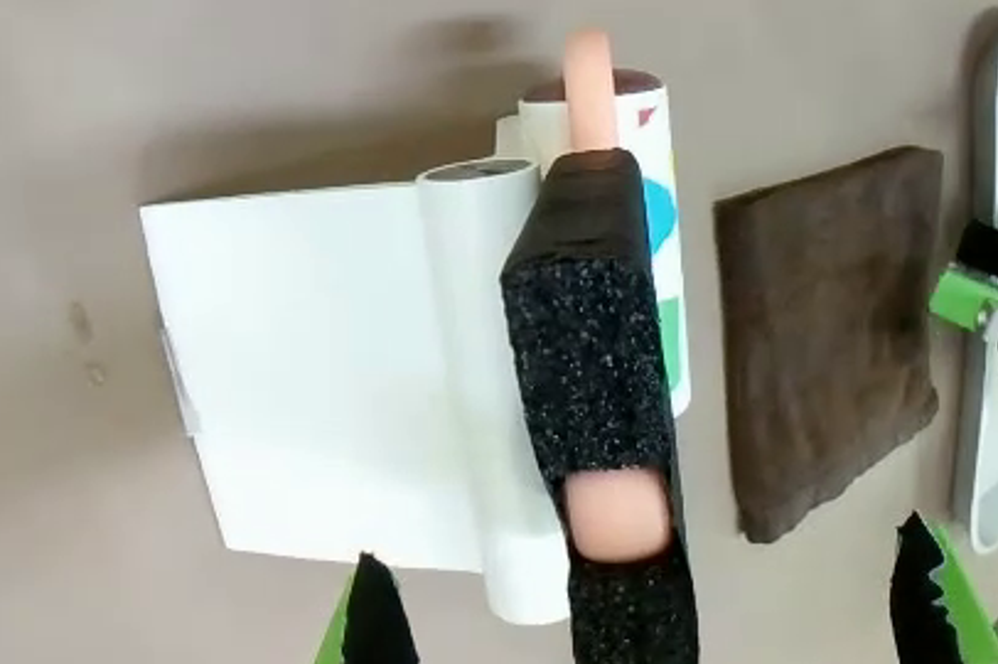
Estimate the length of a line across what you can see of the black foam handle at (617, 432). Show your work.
Physical span ≈ 2.0 cm
Edges: (532, 444), (673, 425)
Span in pixels = sqrt((673 - 532)^2 + (444 - 425)^2) = 142 px
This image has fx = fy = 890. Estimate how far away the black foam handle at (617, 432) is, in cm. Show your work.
Distance = focal length * physical span / span in pixels = 890 * 2.0 / 142 = 12.5 cm
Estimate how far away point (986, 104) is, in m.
0.463
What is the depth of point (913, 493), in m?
0.514
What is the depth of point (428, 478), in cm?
21.2
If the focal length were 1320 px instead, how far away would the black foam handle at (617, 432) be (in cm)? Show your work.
Distance = focal length * physical span / span in pixels = 1320 * 2.0 / 142 = 18.6 cm
